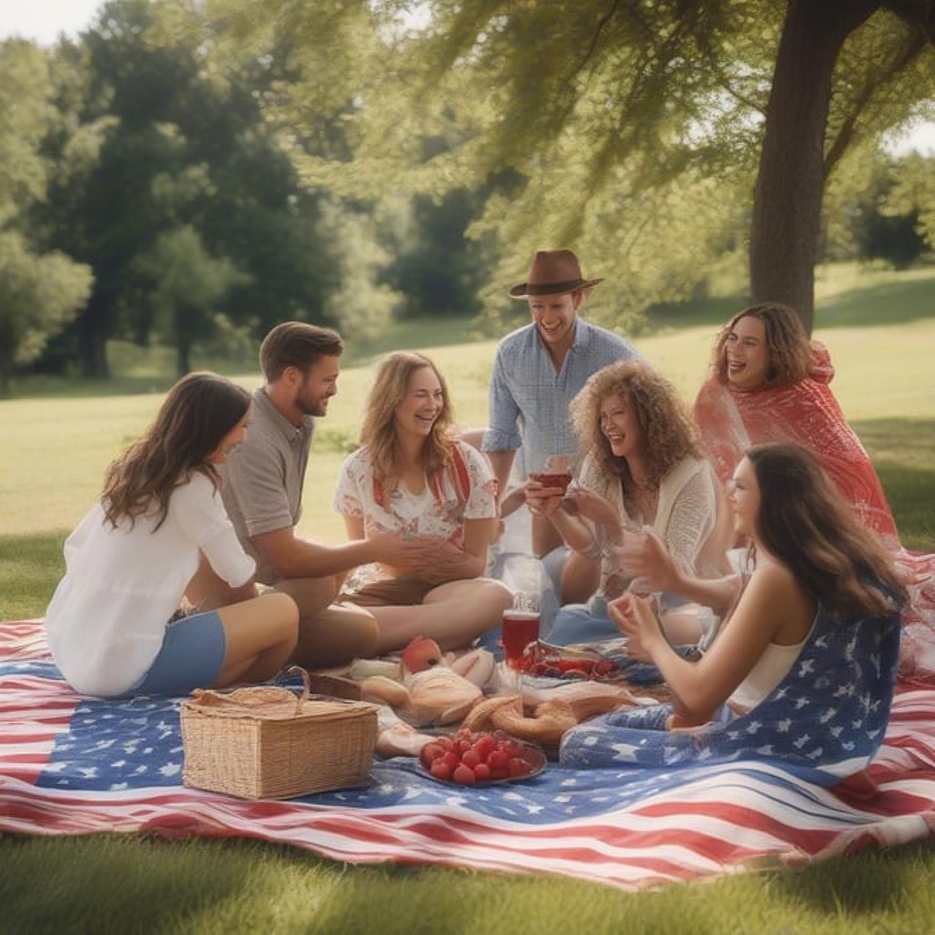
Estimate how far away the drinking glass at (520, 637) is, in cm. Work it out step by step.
Edge pixels: (522, 592), (516, 693)
Actual size ≈ 35.9 cm
Apparent size = √((522 - 516)² + (693 - 592)²) = 101 px
Focal length ≈ 1420 px
Distance from the camera = focal length · actual size / apparent size = 1420 · 35.9 / 101 = 504.7 cm
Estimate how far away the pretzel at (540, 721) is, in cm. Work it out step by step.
Edge pixels: (500, 703), (567, 730)
Actual size ≈ 24.6 cm
Apparent size = √((567 - 500)² + (730 - 703)²) = 72 px
Distance from the camera = focal length · actual size / apparent size = 1420 · 24.6 / 72 = 485.2 cm
